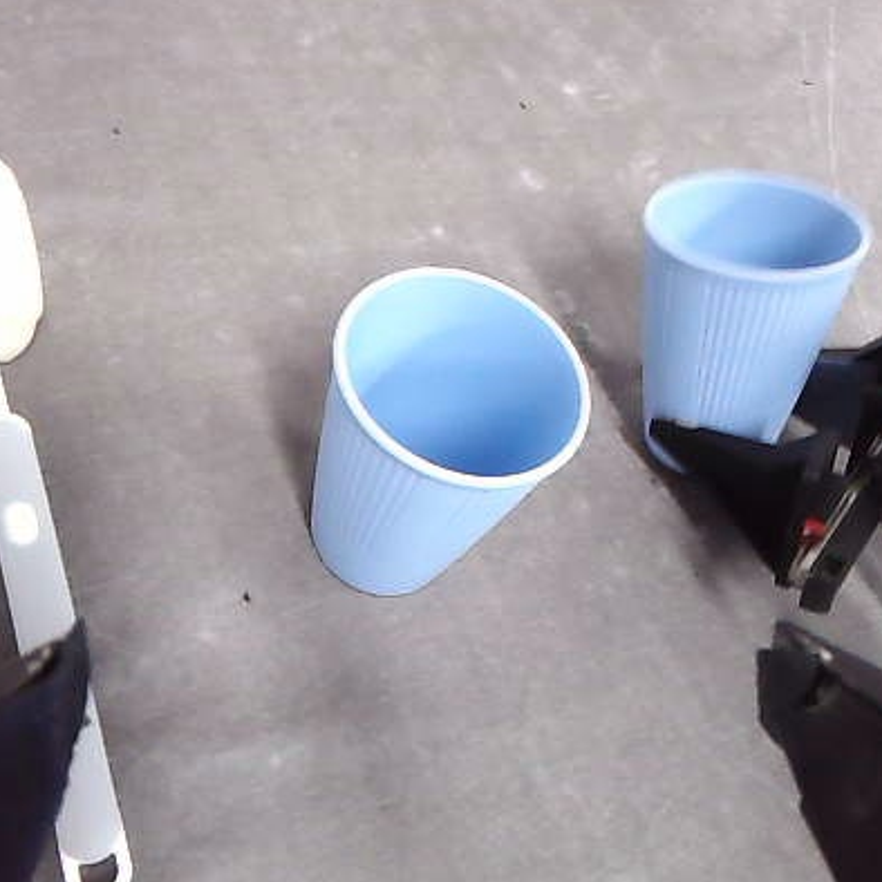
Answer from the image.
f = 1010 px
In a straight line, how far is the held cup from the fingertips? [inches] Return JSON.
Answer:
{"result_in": 10.8}
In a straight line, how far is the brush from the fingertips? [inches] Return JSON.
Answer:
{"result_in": 9.7}
